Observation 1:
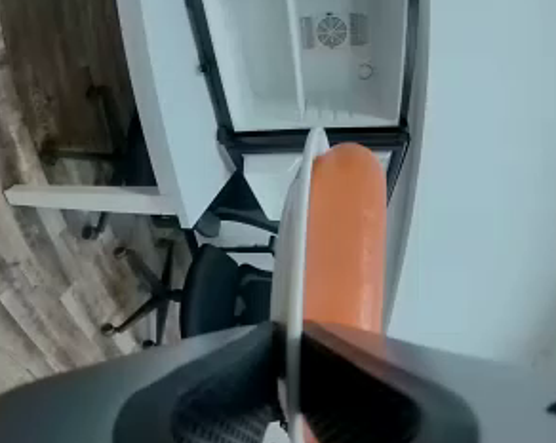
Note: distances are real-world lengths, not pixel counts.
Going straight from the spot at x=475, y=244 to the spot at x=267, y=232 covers 122 centimetres.
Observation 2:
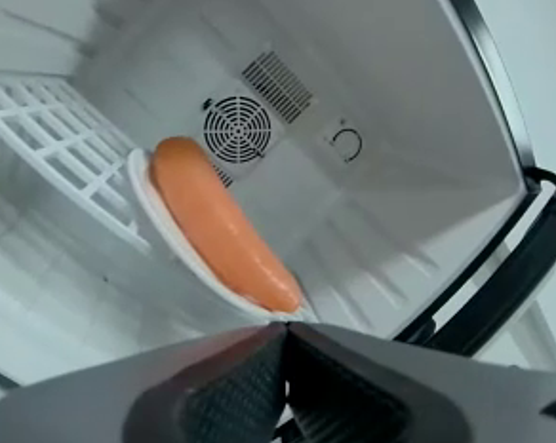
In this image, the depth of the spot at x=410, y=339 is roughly 25 centimetres.
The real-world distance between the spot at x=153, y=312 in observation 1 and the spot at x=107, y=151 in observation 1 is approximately 99 centimetres.
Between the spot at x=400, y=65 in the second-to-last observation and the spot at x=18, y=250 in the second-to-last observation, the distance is 131 centimetres.
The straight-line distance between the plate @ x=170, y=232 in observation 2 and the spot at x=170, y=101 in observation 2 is 19 centimetres.
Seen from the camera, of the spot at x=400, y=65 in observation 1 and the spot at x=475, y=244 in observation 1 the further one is the spot at x=475, y=244 in observation 1.
